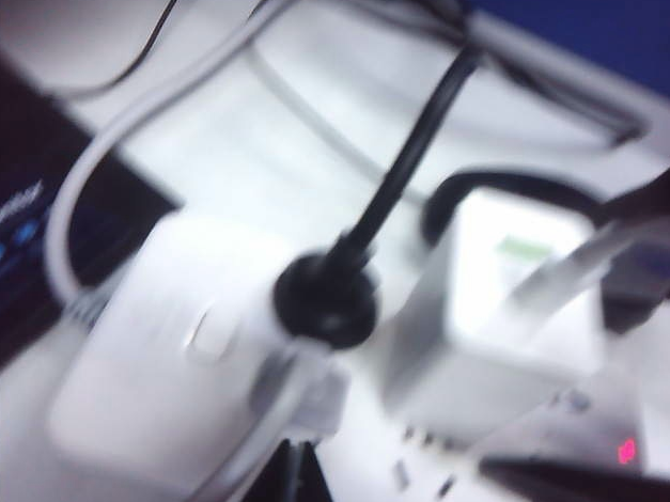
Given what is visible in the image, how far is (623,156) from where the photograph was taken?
0.956ft

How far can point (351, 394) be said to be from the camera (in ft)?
0.506

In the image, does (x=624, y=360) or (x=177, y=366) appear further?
(x=624, y=360)

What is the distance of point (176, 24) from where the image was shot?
0.292m

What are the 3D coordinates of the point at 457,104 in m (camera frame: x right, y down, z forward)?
(0.075, -0.089, 0.293)

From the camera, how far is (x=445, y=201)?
0.229 m

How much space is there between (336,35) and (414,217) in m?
0.149

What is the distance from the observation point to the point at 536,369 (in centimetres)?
9.8

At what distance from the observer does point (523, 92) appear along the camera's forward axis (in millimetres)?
312

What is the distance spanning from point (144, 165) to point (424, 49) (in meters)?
0.198

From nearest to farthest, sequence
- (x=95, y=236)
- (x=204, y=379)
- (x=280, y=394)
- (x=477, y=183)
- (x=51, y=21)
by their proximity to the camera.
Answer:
(x=280, y=394) → (x=204, y=379) → (x=95, y=236) → (x=477, y=183) → (x=51, y=21)

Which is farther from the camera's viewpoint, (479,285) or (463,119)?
(463,119)

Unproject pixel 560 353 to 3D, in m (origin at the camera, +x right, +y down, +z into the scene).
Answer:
(0.045, 0.020, 0.097)

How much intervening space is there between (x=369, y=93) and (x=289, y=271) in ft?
0.534

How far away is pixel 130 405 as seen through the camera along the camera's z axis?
141 mm

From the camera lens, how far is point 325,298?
5.90 inches

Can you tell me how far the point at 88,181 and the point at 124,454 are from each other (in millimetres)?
120

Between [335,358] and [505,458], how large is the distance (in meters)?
0.061

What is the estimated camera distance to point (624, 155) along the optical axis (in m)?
0.292

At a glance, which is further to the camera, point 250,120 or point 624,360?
point 250,120

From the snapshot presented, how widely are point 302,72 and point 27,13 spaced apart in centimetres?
15.8

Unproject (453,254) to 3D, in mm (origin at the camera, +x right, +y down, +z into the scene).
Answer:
(27, 1, 109)

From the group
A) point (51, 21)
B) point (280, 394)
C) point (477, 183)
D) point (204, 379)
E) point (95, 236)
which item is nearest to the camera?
point (280, 394)
